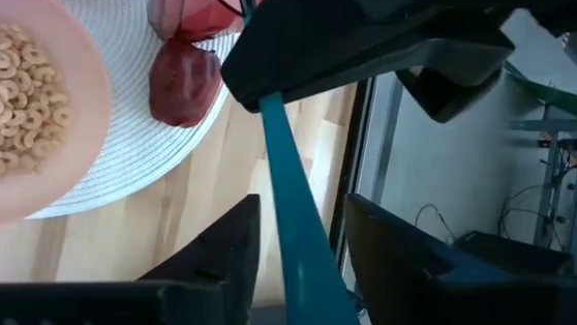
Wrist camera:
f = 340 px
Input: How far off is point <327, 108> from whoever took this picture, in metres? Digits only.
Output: 0.452
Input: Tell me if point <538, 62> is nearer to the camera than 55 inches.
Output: No
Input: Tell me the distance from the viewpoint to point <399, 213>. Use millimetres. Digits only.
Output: 1902
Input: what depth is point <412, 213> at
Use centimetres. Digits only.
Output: 196.2
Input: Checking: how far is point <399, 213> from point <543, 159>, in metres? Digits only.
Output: 1.723
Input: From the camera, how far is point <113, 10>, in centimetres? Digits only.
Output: 29.4
